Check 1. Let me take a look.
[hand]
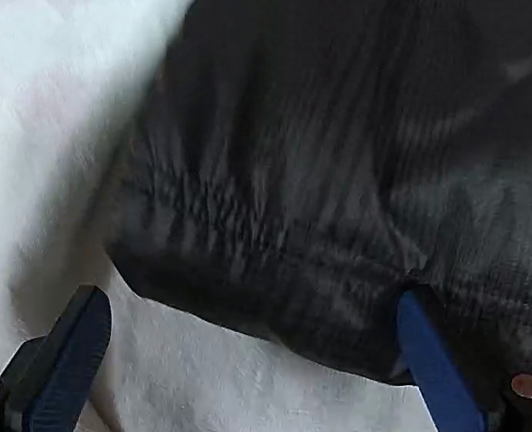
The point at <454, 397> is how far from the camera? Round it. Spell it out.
Three inches
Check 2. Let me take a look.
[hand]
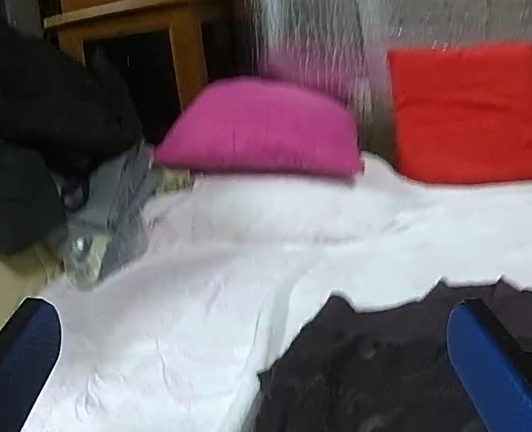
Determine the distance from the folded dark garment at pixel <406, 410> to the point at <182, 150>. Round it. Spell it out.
Twenty-five inches
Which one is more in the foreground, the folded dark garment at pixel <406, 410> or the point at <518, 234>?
The folded dark garment at pixel <406, 410>
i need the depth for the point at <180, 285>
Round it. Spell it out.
Twenty-nine inches
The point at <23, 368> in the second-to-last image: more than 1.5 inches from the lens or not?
Yes
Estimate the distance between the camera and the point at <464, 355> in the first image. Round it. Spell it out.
Three inches
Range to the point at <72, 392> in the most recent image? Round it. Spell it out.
Twenty-one inches
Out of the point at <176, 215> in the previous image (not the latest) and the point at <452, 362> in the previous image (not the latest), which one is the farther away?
The point at <176, 215> in the previous image (not the latest)
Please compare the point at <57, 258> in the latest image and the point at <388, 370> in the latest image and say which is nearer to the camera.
The point at <388, 370> in the latest image
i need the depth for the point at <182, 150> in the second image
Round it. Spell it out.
Thirty-four inches
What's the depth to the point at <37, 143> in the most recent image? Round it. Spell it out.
Twenty-seven inches
